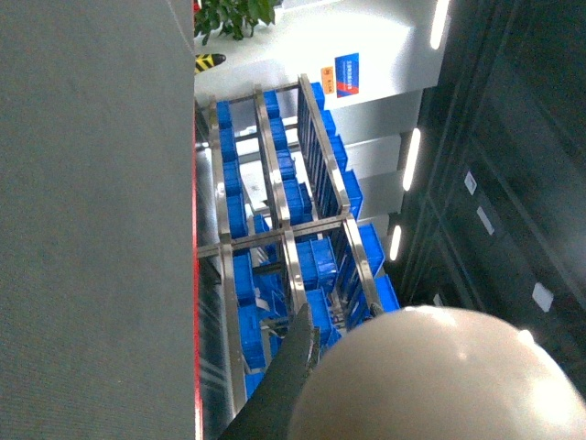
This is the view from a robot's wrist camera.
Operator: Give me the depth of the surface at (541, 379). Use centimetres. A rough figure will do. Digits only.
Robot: 7
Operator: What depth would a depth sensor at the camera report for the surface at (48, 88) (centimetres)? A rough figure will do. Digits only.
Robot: 36
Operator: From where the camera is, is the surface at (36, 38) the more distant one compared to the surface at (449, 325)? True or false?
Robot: True.
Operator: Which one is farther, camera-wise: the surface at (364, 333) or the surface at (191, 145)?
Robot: surface at (191, 145)
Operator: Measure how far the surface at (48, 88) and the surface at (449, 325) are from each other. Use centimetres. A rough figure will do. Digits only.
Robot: 43
